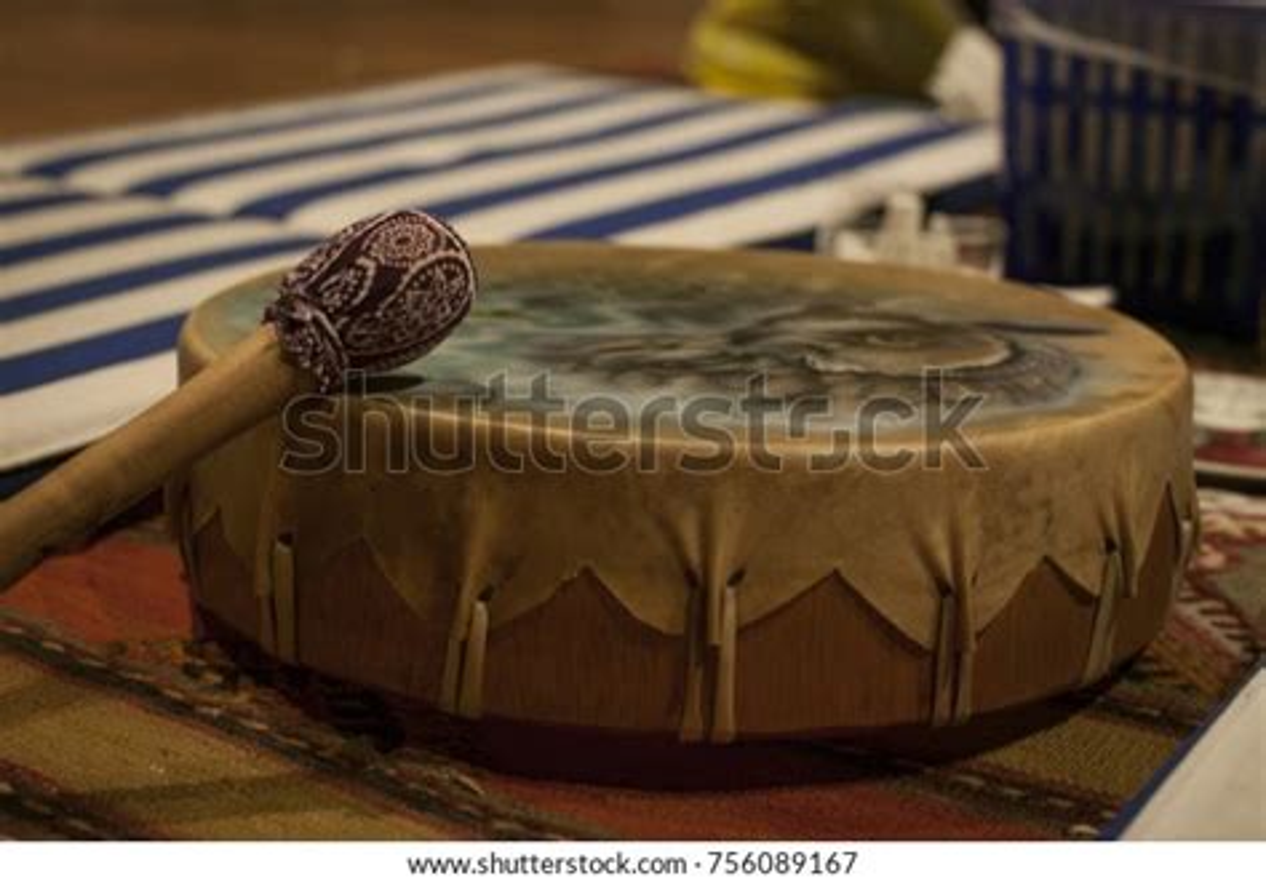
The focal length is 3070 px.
How long is the shamanic drum physically in centimeters? Just the number.

40.0

